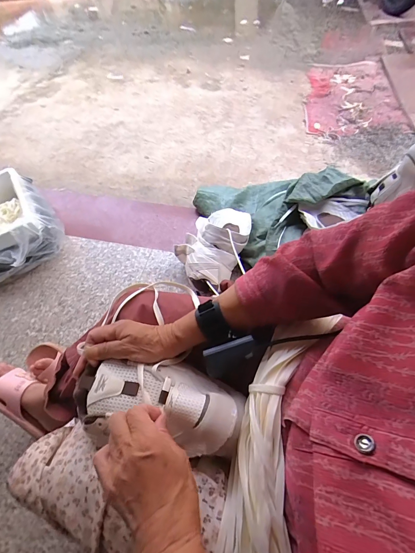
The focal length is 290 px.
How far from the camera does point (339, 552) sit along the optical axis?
18.4cm

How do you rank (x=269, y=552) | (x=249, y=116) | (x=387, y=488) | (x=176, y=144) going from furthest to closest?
(x=249, y=116)
(x=176, y=144)
(x=269, y=552)
(x=387, y=488)

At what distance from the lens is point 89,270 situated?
1.019 m

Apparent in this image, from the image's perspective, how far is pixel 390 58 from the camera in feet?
6.326

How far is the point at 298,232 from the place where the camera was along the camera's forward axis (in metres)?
0.870

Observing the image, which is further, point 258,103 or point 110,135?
point 258,103

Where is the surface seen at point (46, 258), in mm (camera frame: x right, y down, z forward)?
(-581, -67, 1036)

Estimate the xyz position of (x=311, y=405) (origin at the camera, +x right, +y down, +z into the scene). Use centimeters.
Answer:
(9.9, 12.3, 27.8)

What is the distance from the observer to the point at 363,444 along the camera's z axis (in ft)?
0.649

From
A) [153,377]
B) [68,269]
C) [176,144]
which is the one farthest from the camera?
[176,144]

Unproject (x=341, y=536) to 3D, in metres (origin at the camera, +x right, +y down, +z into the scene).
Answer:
(0.085, 0.165, 0.187)

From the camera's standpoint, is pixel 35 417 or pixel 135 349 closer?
pixel 135 349

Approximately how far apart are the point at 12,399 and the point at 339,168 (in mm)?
1544

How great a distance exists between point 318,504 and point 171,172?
1.355 meters

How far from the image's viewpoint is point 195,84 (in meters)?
2.128

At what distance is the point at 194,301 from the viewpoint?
45.2 cm

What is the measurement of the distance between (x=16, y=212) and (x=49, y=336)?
49.4 cm

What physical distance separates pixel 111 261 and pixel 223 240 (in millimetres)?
429

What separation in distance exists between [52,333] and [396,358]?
94.7cm

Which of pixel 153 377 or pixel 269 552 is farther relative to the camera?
pixel 153 377

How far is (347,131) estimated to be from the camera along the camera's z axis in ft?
5.397

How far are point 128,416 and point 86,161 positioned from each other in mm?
1477

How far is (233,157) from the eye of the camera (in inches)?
57.40
